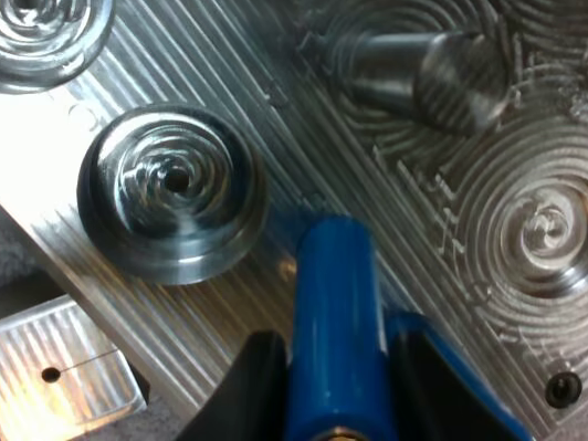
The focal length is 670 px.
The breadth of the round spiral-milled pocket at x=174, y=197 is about 4.0 cm.
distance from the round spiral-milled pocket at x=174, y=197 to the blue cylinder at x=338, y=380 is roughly 7.0 cm
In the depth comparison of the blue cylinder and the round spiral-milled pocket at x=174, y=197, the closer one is the blue cylinder.
